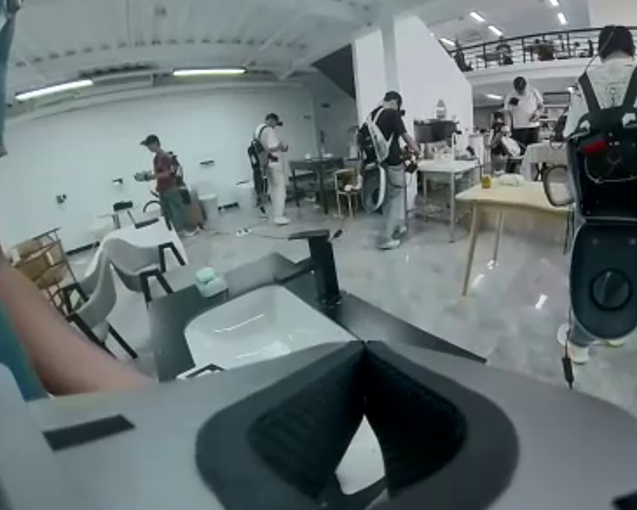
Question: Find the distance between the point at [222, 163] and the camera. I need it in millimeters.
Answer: 4938

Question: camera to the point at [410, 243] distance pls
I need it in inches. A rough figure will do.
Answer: 102

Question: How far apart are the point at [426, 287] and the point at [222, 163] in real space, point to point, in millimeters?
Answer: 4564

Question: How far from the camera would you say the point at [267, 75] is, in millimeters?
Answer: 4563

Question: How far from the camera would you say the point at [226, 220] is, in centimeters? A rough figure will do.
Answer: 467

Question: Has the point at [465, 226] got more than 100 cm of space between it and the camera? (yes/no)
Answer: Yes.

